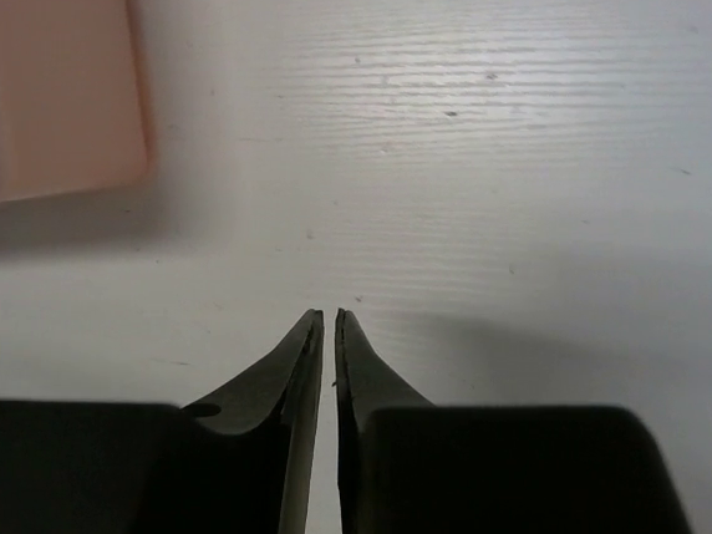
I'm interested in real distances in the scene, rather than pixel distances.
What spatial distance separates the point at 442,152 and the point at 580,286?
8.4 cm

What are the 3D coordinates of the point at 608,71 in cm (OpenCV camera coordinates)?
(10.0, -7.8, 19.3)

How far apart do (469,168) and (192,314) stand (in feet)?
0.577

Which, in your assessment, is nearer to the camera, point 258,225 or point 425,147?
point 425,147

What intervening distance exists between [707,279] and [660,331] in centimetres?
2.7

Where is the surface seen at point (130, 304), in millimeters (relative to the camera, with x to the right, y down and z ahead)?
(-140, 23, 299)

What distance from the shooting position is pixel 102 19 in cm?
23.8

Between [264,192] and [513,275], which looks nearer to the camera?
[513,275]

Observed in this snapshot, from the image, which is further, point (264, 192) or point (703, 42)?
point (264, 192)

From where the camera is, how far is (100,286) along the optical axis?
12.02 inches

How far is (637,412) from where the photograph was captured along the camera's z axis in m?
0.210

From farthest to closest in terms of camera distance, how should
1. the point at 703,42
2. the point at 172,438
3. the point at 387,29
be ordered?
the point at 387,29 > the point at 703,42 > the point at 172,438

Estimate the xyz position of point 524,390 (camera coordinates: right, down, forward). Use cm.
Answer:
(7.8, 5.7, 22.5)

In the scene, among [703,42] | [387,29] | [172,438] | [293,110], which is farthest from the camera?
[293,110]

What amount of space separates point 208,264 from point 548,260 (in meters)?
0.178

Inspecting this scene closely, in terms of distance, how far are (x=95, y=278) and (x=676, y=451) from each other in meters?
0.326

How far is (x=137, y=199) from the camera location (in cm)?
28.4

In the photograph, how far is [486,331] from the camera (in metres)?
0.227

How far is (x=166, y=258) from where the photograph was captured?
0.931 feet

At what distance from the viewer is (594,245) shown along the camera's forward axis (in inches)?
8.07

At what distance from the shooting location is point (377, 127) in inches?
8.98

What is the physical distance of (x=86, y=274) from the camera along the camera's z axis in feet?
1.010

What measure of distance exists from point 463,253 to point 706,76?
11.3 cm
